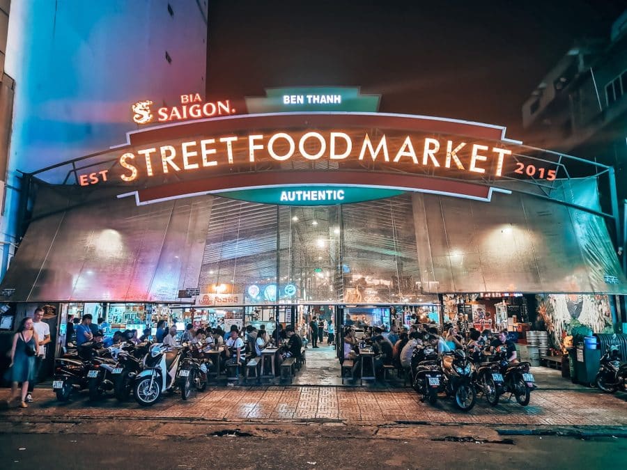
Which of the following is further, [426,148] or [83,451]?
[426,148]

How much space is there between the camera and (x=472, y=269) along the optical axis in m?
13.6

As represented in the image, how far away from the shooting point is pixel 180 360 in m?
11.6

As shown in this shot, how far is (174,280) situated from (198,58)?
27.1 metres

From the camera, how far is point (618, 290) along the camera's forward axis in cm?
1322

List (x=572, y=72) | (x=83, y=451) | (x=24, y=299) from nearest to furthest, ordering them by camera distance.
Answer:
(x=83, y=451) < (x=24, y=299) < (x=572, y=72)

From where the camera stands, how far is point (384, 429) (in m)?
8.48

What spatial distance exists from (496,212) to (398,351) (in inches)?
246

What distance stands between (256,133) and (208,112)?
265 centimetres

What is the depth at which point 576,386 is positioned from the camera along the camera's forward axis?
41.0 ft

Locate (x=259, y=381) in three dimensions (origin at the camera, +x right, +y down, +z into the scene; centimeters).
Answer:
(-180, 489, 1325)

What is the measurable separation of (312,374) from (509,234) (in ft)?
29.1

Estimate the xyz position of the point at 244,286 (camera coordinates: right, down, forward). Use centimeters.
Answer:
(-236, 176, 1358)

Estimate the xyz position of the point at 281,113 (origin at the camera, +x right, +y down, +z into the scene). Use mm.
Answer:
(-1164, -4379, 14312)

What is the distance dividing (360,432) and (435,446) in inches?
62.5

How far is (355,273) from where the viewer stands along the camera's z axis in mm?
13336

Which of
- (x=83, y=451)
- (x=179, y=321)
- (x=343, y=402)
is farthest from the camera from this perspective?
(x=179, y=321)

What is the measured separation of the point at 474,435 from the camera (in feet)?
26.3

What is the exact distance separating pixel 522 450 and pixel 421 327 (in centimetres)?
1009

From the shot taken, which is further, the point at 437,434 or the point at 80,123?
the point at 80,123

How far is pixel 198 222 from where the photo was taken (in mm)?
15305

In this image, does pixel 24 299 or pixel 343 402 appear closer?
pixel 343 402

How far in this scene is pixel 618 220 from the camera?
14617 millimetres
